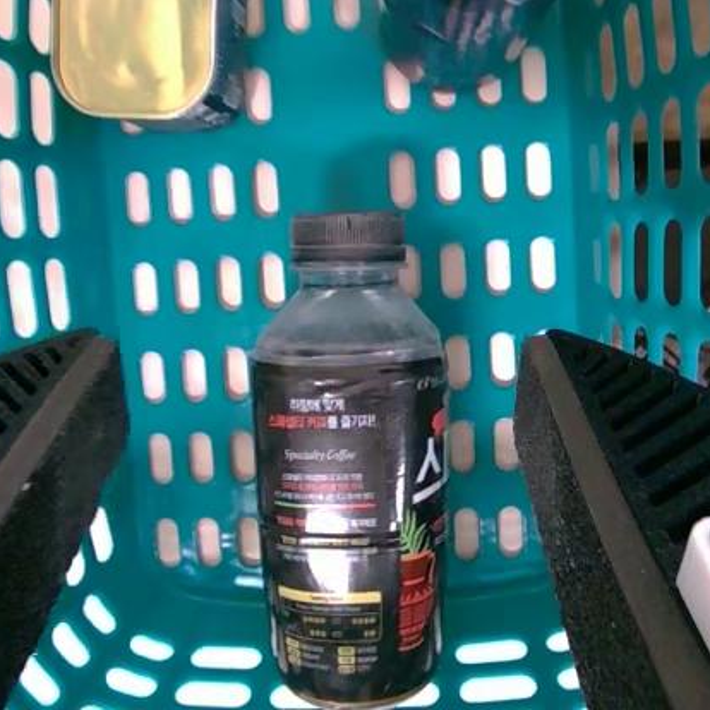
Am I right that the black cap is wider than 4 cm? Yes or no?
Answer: No.
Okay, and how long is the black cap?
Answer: 3.7 cm.
